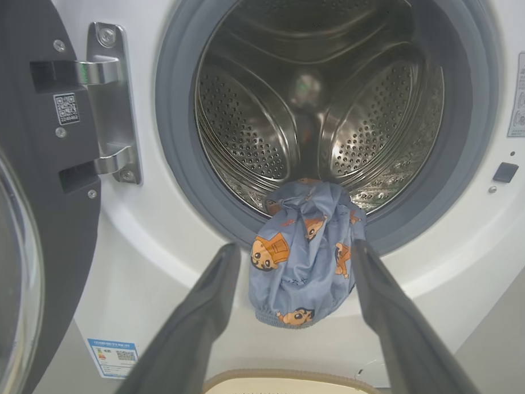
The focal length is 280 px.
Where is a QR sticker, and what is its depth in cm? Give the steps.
Pixel: (66, 108)
Edge pixels: (63, 93), (70, 123)
Apparent span = √((70 − 63)² + (123 − 93)²) = 31 px
True span ≈ 2.0 cm
Depth = focal length × true span / apparent span = 280 × 2.0 / 31 = 18.1 cm
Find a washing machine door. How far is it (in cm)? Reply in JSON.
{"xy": [72, 239], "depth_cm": 21.1}
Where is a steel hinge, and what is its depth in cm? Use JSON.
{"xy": [109, 103], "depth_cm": 22.0}
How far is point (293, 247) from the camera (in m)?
0.318
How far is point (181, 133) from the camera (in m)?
0.249
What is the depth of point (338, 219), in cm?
34.8
